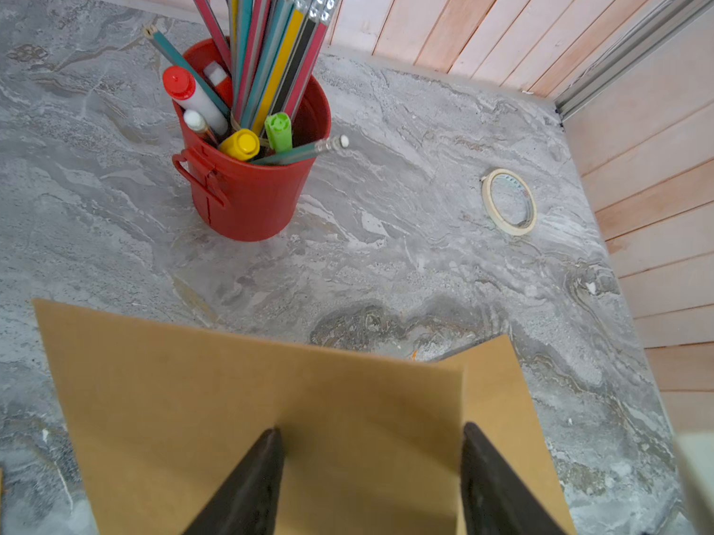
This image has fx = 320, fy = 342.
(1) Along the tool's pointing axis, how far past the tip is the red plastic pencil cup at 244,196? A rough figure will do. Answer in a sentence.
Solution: The red plastic pencil cup at 244,196 lies ahead of the gripper tips, along the gripper axis, by 14 cm.
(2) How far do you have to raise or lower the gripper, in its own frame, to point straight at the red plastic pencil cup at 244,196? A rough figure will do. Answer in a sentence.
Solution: The up/down move of the end effector in its own frame that lines it up with the red plastic pencil cup at 244,196 is 3 cm up.
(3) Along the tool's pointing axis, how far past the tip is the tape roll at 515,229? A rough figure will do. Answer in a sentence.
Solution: The tape roll at 515,229 lies ahead of the gripper tips, along the gripper axis, by 33 cm.
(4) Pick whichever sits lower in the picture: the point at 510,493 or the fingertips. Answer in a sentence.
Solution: The point at 510,493 is lower in the picture.
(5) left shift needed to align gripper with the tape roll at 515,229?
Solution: no
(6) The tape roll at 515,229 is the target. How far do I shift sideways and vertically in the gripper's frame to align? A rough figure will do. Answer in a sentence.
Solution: To center the tape roll at 515,229 on the tool axis, the gripper moves 19 cm right and 7 cm down.
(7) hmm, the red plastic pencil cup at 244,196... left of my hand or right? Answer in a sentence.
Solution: To grasp the red plastic pencil cup at 244,196, the jaws have to slide left.
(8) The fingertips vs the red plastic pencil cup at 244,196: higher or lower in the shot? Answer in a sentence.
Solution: In the shot, the fingertips appear lower than the red plastic pencil cup at 244,196.
